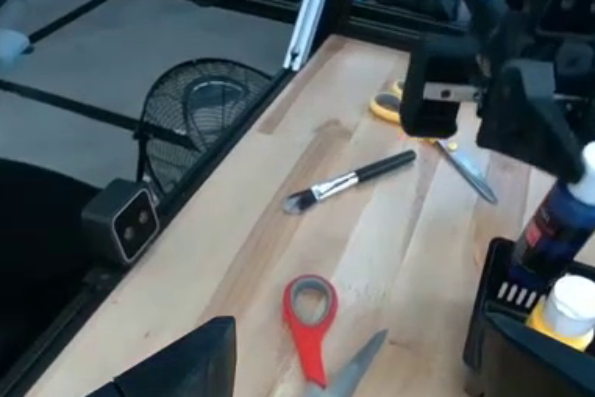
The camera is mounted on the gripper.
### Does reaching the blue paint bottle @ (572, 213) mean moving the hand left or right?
Right

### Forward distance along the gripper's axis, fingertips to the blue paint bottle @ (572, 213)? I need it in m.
0.168 metres

